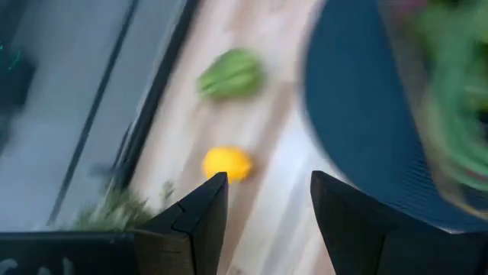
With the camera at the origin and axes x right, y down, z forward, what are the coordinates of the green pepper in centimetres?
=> -1.8, -8.3, 33.0
